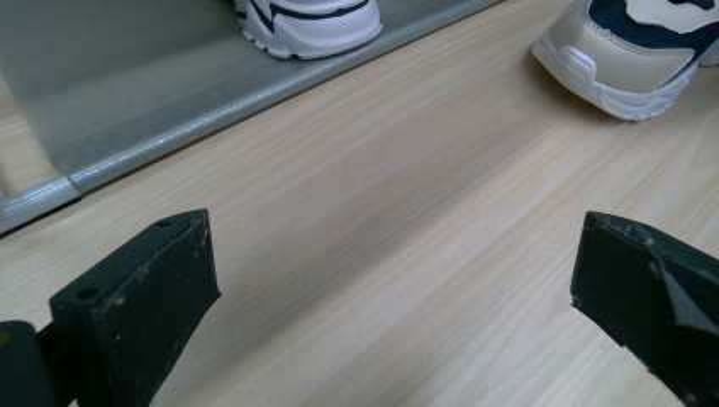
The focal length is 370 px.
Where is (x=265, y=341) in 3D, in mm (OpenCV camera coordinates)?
(-36, 53, 142)

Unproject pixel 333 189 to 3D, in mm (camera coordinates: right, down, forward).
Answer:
(-13, -7, 183)

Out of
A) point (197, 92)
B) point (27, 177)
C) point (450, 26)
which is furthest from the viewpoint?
point (450, 26)

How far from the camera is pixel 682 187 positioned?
0.21m

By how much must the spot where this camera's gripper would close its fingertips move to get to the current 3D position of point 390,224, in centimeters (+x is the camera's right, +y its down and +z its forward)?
(0.5, 0.2, 6.2)

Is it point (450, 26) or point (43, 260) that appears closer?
point (43, 260)

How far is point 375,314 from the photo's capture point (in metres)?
0.15

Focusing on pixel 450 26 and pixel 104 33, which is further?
pixel 450 26

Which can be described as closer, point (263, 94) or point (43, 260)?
point (43, 260)

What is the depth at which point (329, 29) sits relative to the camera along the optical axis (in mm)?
209

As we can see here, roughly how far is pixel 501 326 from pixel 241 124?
0.530 ft

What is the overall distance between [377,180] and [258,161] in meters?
0.06

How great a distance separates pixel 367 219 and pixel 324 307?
46mm

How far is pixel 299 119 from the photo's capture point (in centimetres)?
20.5

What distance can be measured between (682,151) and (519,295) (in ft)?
0.52

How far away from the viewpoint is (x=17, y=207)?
0.488 ft

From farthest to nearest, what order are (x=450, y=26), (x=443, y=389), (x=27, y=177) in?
(x=450, y=26) → (x=27, y=177) → (x=443, y=389)

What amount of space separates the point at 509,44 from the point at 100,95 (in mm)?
263

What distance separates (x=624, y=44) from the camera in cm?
20.5

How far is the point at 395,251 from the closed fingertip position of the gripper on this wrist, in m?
0.06

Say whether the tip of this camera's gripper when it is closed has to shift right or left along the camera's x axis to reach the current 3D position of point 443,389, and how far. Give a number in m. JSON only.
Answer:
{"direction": "right", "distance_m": 0.022}

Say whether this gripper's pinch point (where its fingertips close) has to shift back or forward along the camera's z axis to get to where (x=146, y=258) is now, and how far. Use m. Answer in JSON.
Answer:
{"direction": "back", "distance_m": 0.044}

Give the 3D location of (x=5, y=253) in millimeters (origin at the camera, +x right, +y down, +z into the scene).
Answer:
(-144, 20, 149)

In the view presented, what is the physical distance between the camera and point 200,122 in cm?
18.5

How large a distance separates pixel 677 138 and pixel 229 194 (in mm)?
272

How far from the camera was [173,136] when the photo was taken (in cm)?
18.0

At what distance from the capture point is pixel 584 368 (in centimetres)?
14.9
